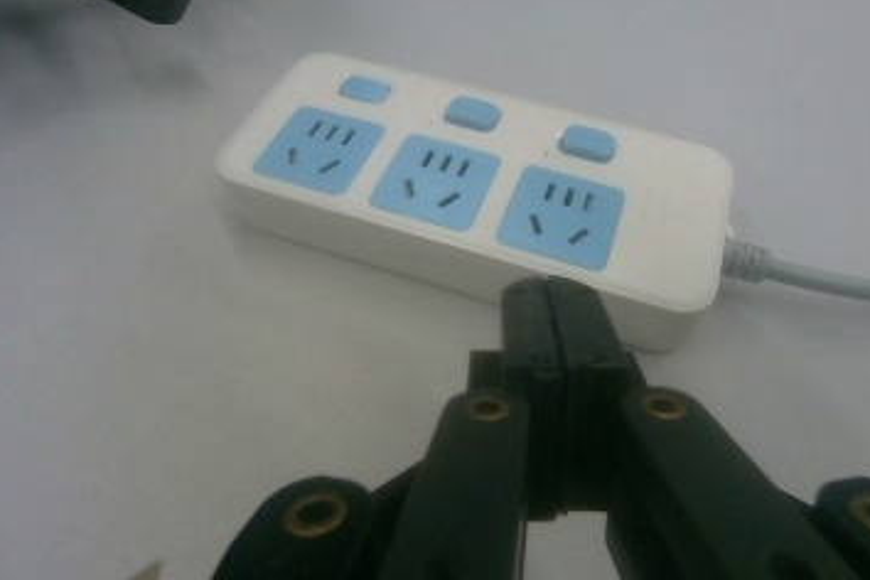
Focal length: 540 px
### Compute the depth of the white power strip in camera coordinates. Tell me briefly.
About 17.1 centimetres from the camera.

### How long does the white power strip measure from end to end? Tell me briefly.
My estimate is 16.3 centimetres.

